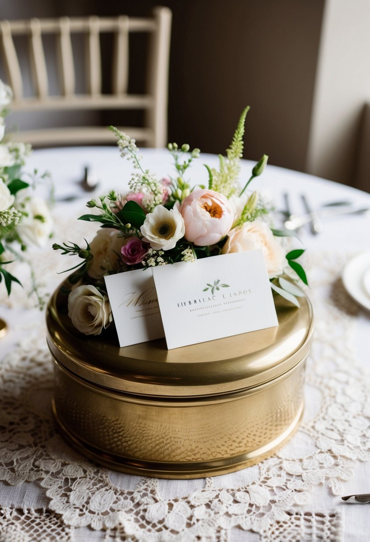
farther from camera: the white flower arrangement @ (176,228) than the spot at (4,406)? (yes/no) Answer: No.
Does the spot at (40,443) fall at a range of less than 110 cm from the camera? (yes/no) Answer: Yes.
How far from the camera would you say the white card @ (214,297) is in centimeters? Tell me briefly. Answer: It's about 72.1 cm away.
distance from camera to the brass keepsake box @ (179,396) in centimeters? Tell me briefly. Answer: 67.3 cm or so.
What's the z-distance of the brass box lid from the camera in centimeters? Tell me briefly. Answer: About 68.4 cm from the camera.
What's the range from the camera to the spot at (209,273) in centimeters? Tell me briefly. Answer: I'd say 72.2 cm.
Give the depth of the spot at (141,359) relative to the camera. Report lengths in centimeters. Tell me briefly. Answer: Somewhere near 68.5 cm.
